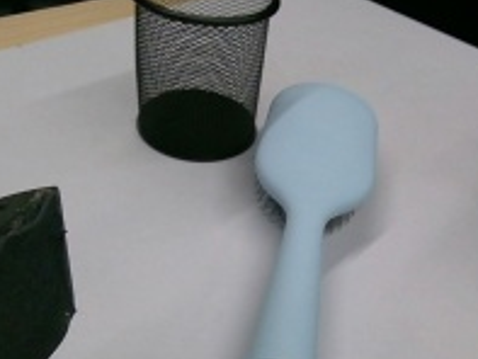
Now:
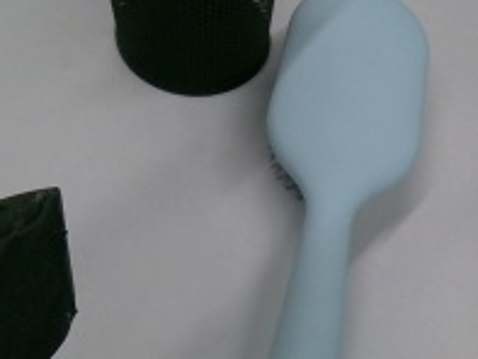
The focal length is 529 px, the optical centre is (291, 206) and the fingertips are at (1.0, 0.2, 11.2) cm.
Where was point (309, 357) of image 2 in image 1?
[292, 307]
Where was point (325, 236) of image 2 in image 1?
[302, 232]
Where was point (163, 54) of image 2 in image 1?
[174, 125]
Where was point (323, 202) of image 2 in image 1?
[300, 213]
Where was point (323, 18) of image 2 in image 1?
[296, 97]
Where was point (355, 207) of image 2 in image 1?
[326, 216]
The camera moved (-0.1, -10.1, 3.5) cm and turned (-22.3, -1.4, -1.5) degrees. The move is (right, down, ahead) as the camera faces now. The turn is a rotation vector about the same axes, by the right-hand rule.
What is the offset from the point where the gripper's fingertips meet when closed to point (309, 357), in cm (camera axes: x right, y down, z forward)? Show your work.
Same point in image 1: (292, 307)
Lens distortion: small
Without the rotation = (292, 307) rotated by (22.3, 1.4, 1.5) degrees = (305, 99)
Shift in y = 99 - 357 = -258 px
Pixels from centre = 99 - 206 = -107 px
Depth = (focal length * move down - pixels from centre * move ahead) / shift = (529 * (-10.1) - (-107) * 3.5) / (-258) = (-5342.9 - (-374.5)) / (-258) = -4968.4 / (-258) = 19.3 cm
Right of the camera = (x - centre x) * depth / focal length = (309 - 291) * 19.3 / 529 = 0.7 cm
Down from the camera = (y - centre y) * depth / focal length = (357 - 206) * 19.3 / 529 = 5.5 cm
Offset = (right, down, depth) - fingertips = (0.7, 5.5, 19.3) - (1.0, 0.2, 11.2) = (-0.3, 5.3, 8.1) cm
If I closed now, would that point be between the fingertips? no
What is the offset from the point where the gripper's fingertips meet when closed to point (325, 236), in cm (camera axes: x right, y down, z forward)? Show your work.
Same point in image 1: (302, 232)
Lens distortion: small
Without the rotation = (302, 232) rotated by (22.3, 1.4, 1.5) degrees = (318, 19)
Shift in y = 19 - 236 = -217 px
Pixels from centre = 19 - 206 = -187 px
Depth = (focal length * move down - pixels from centre * move ahead) / shift = (529 * (-10.1) - (-187) * 3.5) / (-217) = (-5342.9 - (-654.5)) / (-217) = -4688.4 / (-217) = 21.6 cm
Right of the camera = (x - centre x) * depth / focal length = (325 - 291) * 21.6 / 529 = 1.4 cm
Down from the camera = (y - centre y) * depth / focal length = (236 - 206) * 21.6 / 529 = 1.2 cm
Offset = (right, down, depth) - fingertips = (1.4, 1.2, 21.6) - (1.0, 0.2, 11.2) = (0.4, 1.0, 10.4) cm
If I closed now, would that point be between the fingertips? no
